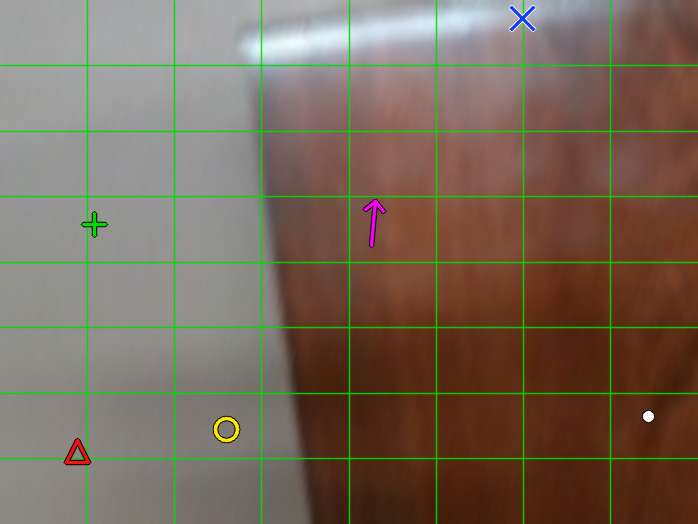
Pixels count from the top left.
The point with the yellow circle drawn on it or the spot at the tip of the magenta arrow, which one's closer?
spot at the tip of the magenta arrow
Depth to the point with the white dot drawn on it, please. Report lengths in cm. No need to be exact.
35
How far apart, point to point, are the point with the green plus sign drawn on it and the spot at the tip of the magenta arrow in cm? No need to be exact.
26
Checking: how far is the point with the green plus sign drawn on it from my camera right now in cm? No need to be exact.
56
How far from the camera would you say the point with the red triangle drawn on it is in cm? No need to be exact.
57
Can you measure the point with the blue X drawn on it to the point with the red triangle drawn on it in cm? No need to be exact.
38
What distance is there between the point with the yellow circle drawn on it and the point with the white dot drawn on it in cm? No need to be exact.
29
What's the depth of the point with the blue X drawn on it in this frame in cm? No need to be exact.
34
